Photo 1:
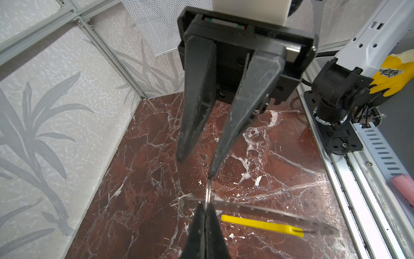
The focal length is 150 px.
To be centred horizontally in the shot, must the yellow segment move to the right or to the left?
left

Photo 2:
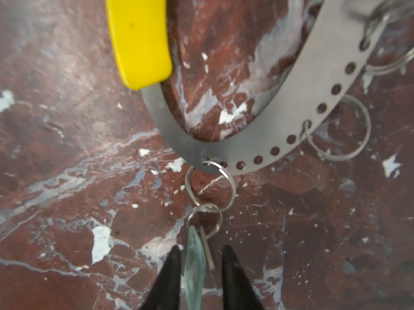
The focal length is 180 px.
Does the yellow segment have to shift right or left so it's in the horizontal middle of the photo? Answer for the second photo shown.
right

